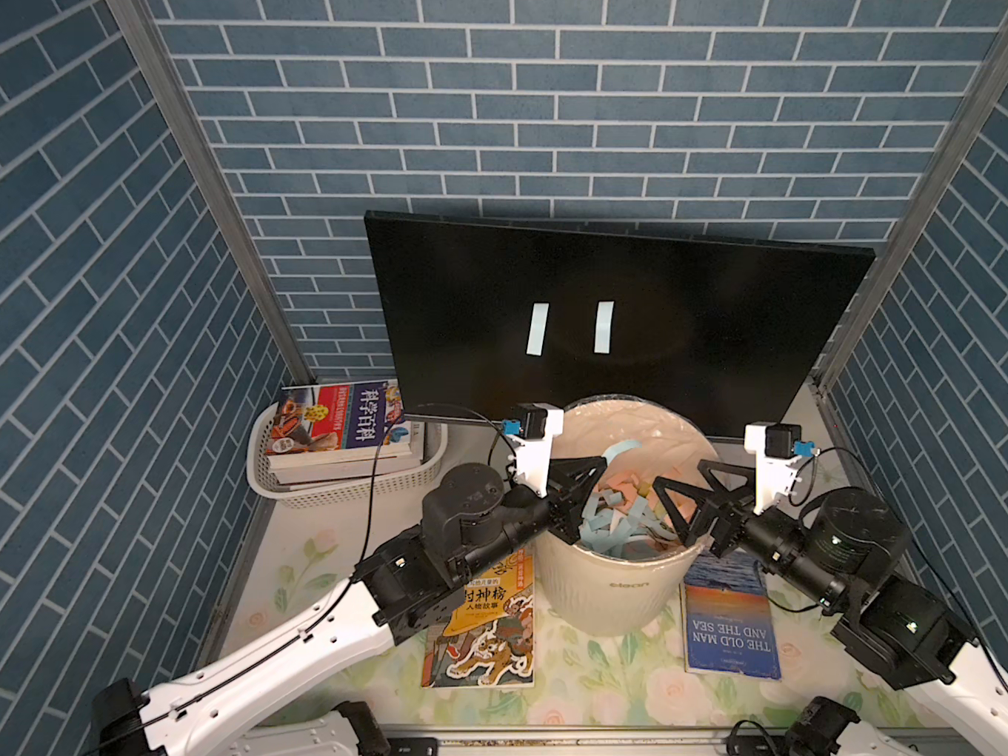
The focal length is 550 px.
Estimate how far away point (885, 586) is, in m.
0.528
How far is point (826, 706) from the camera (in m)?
0.684
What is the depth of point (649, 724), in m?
0.792
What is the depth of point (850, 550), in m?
0.461
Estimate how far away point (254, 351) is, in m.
1.056
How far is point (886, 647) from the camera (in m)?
0.469
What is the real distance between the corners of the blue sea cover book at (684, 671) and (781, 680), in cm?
15.2
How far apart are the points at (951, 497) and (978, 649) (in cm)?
53.1
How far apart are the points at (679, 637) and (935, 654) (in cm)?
45.1
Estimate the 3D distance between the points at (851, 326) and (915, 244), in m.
0.197
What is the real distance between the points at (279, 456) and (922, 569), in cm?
114.9
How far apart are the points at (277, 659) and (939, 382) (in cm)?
103.4
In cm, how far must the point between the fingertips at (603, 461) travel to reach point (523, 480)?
10.3
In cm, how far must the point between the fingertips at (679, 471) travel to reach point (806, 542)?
16.1
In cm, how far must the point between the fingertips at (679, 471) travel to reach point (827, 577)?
18.8
